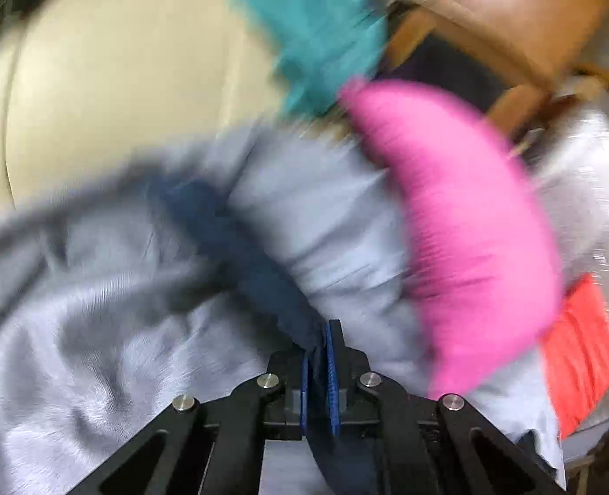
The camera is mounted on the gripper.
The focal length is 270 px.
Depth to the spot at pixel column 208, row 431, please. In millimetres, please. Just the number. 58
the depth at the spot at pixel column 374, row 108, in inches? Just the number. 10.8
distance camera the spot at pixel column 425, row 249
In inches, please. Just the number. 9.3
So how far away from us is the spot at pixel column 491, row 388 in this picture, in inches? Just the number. 11.4
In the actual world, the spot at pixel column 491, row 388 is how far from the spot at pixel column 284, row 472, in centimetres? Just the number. 33.4
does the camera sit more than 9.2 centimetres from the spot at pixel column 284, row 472 Yep.
